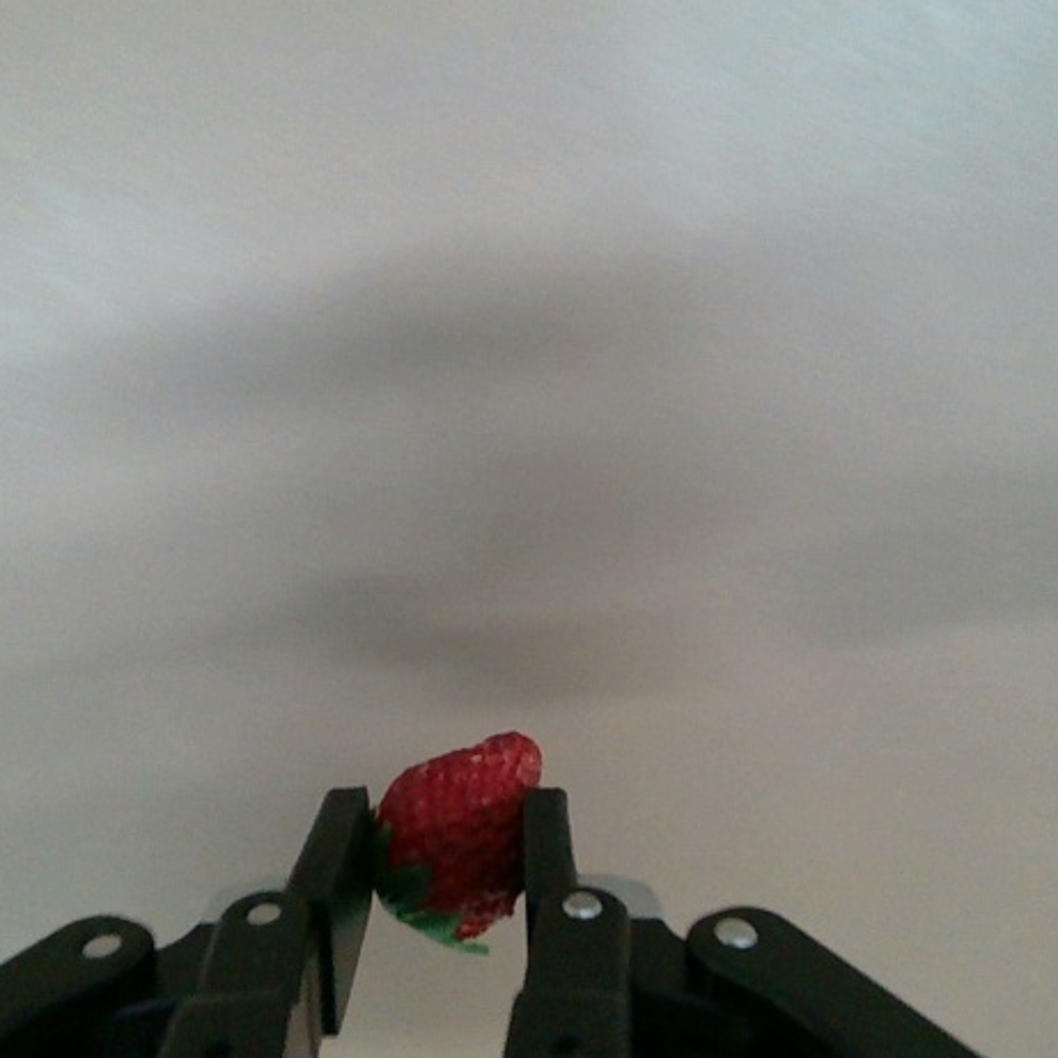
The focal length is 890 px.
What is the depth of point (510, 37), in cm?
21.1
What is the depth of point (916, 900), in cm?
27.5
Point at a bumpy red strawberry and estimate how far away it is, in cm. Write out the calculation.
Location: (448, 818)
Edge pixels: (434, 937), (465, 749)
Apparent span = √((465 - 434)² + (937 - 749)²) = 191 px
Physical span ≈ 3.2 cm
Depth = focal length × physical span / apparent span = 890 × 3.2 / 191 = 14.9 cm
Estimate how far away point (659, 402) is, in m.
0.23
